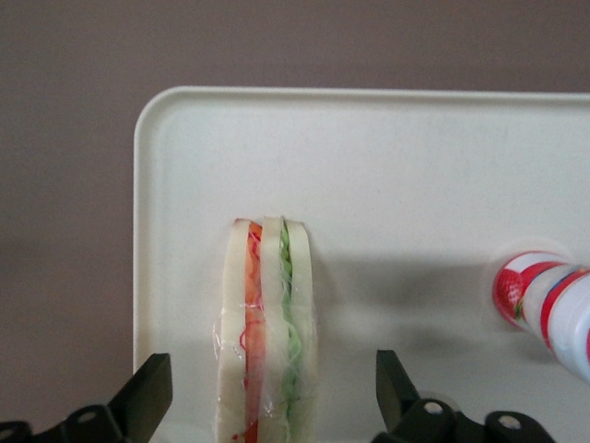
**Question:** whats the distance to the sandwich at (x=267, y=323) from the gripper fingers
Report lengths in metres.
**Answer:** Approximately 0.015 metres

